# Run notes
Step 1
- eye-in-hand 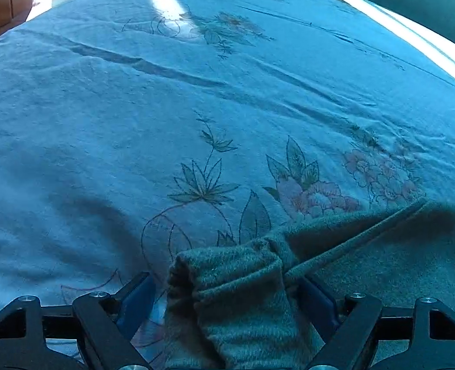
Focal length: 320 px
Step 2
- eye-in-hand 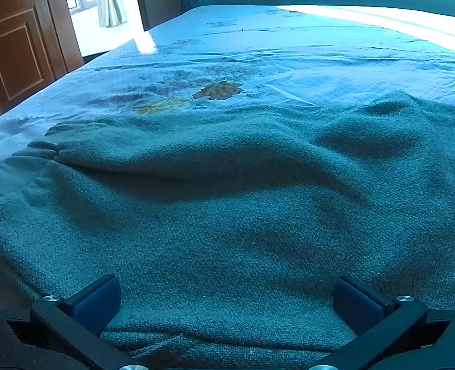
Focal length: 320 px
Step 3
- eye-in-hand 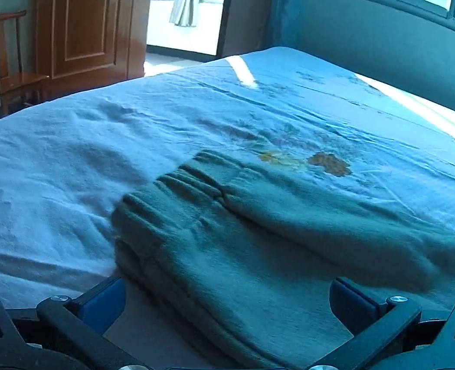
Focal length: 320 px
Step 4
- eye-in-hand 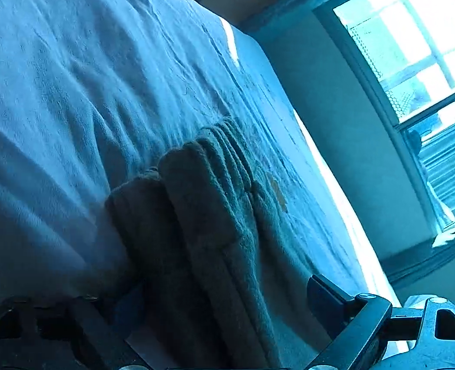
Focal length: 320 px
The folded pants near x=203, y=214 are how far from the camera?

about 11.9cm

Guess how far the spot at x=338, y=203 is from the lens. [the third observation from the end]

about 17.6cm

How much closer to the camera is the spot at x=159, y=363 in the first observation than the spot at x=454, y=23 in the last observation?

139.9cm

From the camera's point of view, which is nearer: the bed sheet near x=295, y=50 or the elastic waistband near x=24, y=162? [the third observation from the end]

the elastic waistband

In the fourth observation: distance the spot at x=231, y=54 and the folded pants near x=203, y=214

about 54.3cm

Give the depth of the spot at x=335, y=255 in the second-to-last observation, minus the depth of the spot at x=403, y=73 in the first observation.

-18.3cm

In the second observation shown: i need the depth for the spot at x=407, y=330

about 7.3cm

